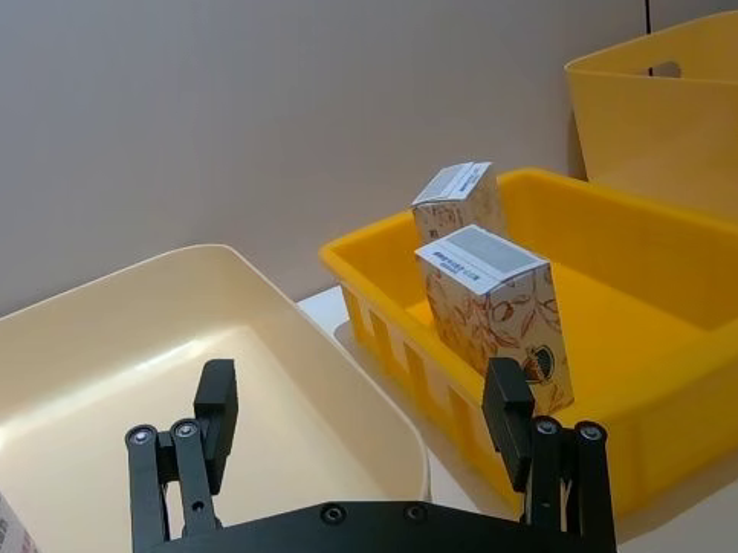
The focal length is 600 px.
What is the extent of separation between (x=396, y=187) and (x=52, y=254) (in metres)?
0.277

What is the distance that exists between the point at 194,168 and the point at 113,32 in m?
0.107

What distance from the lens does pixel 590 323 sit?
1.249 ft

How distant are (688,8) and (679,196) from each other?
0.243m

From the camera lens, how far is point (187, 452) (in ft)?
0.500

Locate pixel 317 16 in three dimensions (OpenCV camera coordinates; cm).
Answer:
(-3.9, -19.4, 44.2)

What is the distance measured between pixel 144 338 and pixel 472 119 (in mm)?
329

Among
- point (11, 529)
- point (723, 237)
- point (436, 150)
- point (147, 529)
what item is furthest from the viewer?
point (436, 150)

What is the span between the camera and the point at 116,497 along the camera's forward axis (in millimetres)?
344

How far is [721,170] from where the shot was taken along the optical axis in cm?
41.0

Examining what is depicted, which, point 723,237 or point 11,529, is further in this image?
point 723,237

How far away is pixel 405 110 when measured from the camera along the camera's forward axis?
49.7 cm

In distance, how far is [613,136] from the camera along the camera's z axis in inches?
19.49

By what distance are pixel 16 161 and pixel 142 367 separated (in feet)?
0.569

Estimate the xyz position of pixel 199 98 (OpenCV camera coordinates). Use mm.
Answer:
(-123, -129, 428)

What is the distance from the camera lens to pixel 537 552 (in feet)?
0.398

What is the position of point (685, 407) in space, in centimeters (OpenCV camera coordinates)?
(12.3, 5.1, 23.9)

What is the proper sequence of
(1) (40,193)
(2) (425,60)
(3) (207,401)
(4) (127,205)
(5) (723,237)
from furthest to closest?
(2) (425,60) → (4) (127,205) → (1) (40,193) → (5) (723,237) → (3) (207,401)

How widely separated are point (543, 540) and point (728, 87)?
1.161 feet

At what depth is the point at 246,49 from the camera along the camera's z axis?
1.409ft

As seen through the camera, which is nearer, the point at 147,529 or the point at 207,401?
the point at 147,529

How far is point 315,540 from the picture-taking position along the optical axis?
123 mm

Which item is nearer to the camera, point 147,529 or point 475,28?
point 147,529
